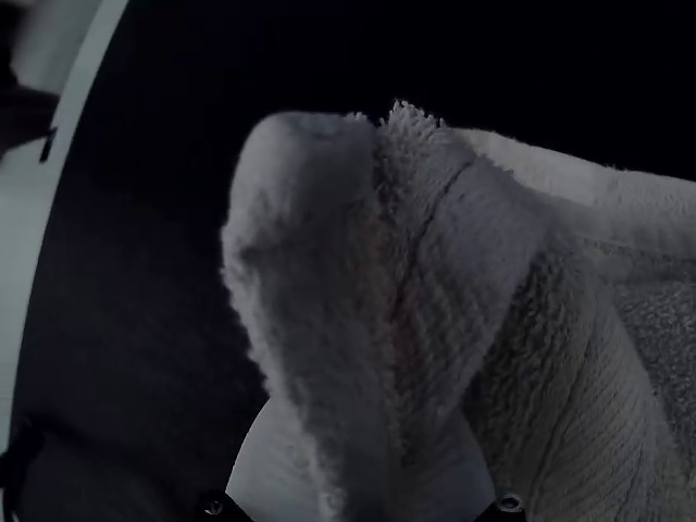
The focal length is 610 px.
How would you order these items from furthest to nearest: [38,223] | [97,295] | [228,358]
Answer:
[38,223] → [97,295] → [228,358]

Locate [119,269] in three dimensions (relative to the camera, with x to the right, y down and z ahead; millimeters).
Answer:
(-166, -2, 393)

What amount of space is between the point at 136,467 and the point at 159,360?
71mm

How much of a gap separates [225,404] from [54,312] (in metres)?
0.277

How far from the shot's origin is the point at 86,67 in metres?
0.636

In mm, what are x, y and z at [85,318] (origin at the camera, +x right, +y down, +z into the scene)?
(-207, 35, 418)

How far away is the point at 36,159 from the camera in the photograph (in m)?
0.703

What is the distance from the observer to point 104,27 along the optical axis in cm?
63.4

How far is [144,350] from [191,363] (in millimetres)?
56

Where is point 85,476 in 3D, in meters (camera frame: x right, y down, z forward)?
(-0.200, 0.151, 0.377)

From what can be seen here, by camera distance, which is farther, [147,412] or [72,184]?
[72,184]

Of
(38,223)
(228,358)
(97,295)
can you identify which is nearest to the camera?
(228,358)

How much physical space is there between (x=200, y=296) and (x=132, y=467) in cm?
12.4

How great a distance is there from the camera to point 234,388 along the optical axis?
0.924 ft

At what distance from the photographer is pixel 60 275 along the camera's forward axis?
0.475 m

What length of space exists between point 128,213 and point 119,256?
0.102 feet

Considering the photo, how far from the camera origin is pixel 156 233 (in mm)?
365

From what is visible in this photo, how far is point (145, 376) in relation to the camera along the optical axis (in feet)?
1.114

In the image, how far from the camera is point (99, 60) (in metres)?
0.608

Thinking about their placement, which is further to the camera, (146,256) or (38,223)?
(38,223)

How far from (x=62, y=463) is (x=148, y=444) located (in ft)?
0.502

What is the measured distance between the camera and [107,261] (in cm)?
41.0

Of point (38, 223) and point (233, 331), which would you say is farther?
point (38, 223)
